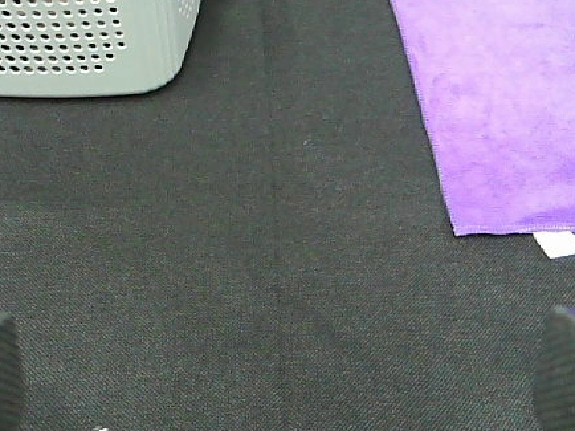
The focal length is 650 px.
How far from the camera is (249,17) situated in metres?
0.493

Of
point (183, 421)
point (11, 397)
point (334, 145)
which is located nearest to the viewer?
point (11, 397)

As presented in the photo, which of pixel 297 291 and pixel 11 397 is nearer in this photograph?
pixel 11 397

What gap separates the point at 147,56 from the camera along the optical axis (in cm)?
41.3

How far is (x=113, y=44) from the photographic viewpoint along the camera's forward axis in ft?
1.300

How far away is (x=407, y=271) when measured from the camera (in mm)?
358

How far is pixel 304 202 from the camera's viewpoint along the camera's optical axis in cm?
38.5

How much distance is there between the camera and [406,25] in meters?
0.489

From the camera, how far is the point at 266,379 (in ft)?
1.044

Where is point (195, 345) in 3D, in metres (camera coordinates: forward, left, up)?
(0.328, 0.046, -0.064)

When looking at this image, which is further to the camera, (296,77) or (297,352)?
(296,77)

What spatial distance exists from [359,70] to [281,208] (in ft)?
0.449

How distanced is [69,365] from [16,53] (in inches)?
7.79

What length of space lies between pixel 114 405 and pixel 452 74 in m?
0.309

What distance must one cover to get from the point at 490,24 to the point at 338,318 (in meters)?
0.281

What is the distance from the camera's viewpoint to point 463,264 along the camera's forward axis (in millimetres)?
361

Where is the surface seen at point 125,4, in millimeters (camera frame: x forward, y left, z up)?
(375, 94, 122)

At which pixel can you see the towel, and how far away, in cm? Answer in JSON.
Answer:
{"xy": [559, 96], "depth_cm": 44.7}
